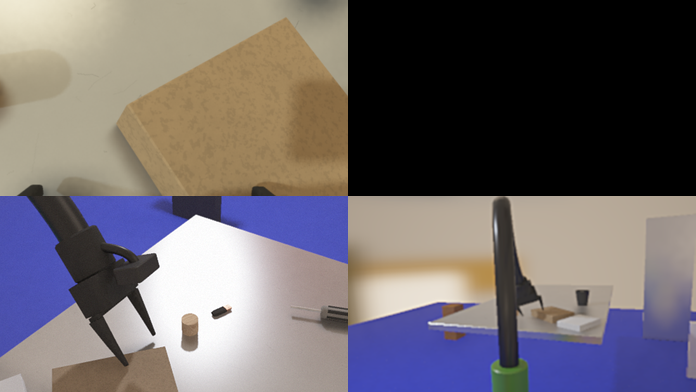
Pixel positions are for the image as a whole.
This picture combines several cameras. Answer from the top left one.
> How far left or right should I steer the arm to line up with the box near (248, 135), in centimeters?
right 4.8
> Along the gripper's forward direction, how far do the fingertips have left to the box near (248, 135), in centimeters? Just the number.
1.8
